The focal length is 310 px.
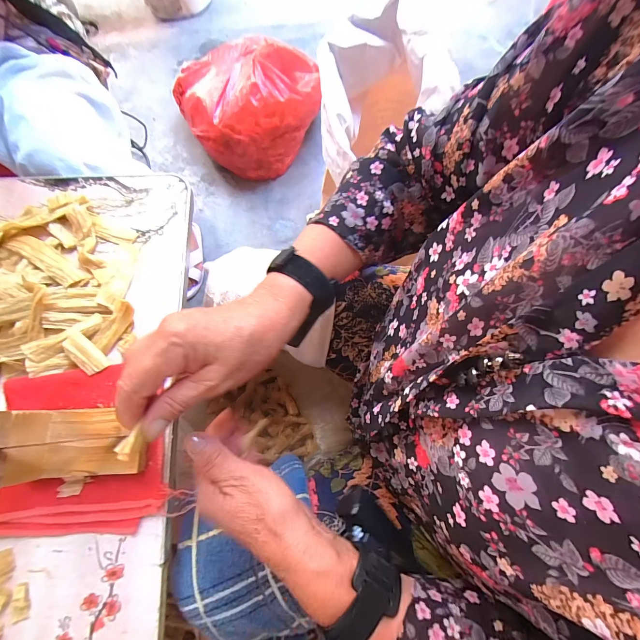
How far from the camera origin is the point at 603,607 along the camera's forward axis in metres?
0.132

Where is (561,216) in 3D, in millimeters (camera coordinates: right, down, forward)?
(122, -52, 159)

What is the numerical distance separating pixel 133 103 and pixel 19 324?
118.2cm

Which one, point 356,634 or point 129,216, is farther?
point 129,216

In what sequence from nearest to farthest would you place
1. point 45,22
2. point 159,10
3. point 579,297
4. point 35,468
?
1. point 579,297
2. point 35,468
3. point 45,22
4. point 159,10

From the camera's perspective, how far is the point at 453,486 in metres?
0.198

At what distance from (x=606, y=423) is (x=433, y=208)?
211mm

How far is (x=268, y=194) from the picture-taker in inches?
38.64

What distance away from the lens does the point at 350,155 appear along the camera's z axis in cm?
46.5

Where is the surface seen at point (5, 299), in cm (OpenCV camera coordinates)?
(-32.1, -2.0, 32.0)

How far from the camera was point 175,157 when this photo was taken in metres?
1.034

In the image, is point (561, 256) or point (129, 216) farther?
point (129, 216)

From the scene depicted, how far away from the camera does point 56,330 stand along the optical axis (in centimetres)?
33.3

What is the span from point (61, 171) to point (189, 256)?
394 mm

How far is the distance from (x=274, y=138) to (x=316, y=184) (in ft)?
0.590

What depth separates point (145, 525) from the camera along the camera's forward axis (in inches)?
11.86

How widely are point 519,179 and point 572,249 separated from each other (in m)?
0.057

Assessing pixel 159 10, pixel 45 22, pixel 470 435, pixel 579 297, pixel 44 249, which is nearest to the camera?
pixel 579 297

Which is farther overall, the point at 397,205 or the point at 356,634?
the point at 397,205

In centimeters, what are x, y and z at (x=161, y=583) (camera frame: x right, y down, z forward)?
(-14.8, 24.5, 29.3)

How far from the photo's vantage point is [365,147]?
0.866 meters

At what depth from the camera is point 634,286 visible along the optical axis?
0.126 m

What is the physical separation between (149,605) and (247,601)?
89mm
